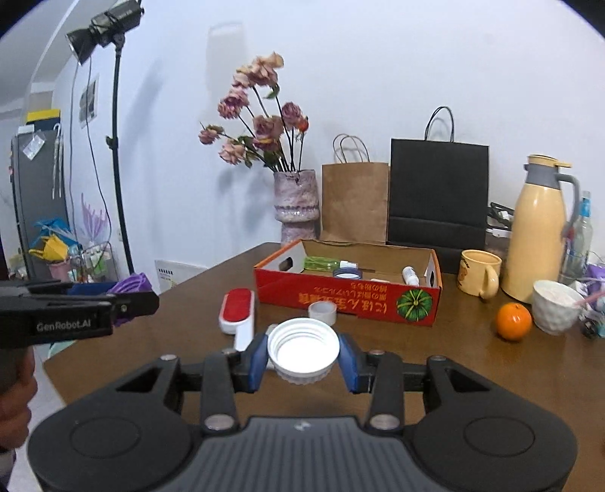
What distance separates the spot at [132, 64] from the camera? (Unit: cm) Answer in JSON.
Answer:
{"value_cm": 102.7}
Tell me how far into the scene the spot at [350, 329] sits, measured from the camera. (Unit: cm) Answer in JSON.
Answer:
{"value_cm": 43.7}
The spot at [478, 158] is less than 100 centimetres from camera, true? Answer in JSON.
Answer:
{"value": true}
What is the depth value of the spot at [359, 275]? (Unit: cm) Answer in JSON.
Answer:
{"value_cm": 62.9}
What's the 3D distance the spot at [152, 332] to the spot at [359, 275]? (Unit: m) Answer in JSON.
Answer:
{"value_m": 0.446}
